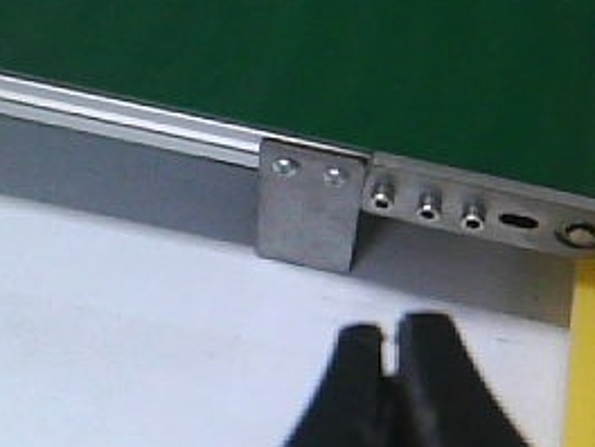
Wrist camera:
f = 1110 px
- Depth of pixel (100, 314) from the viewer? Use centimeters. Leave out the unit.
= 37.6
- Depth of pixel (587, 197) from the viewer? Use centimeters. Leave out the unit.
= 32.5
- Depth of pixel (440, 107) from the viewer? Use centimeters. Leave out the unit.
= 34.1
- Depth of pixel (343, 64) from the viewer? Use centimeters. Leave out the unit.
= 34.7
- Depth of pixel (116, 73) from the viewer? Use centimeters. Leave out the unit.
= 34.1
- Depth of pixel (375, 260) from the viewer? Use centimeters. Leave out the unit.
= 39.1
